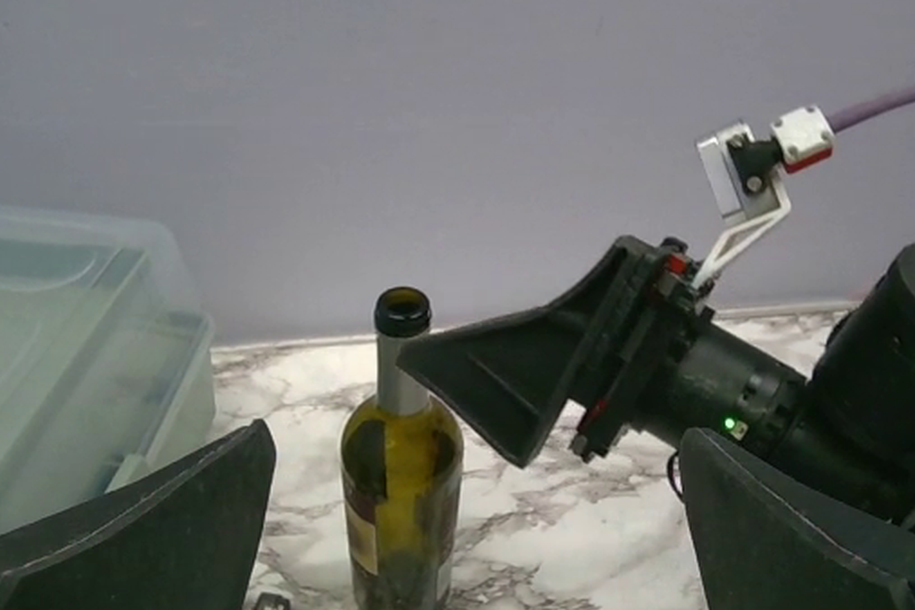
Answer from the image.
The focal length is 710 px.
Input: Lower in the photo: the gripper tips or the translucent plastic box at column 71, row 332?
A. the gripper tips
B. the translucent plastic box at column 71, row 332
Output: A
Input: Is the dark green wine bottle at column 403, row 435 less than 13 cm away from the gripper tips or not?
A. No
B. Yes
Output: A
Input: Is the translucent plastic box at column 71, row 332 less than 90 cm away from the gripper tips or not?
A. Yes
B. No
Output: A
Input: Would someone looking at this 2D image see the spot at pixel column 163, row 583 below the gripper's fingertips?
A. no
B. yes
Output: B
